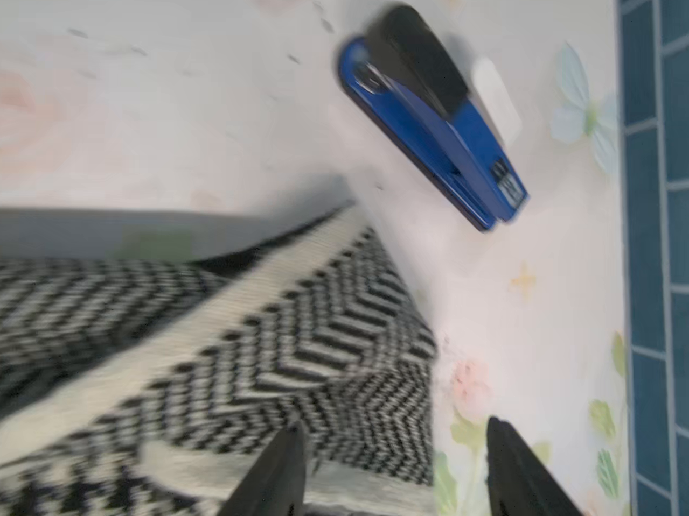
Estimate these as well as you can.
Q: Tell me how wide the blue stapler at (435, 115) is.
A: 5.4 cm.
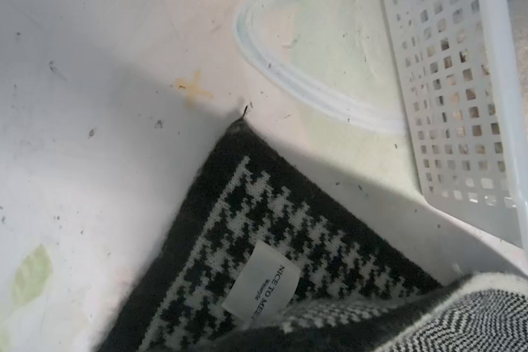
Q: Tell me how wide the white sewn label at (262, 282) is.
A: 4.2 cm.
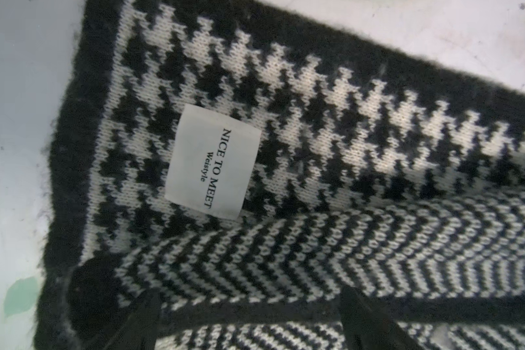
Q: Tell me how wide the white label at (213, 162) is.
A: 4.2 cm.
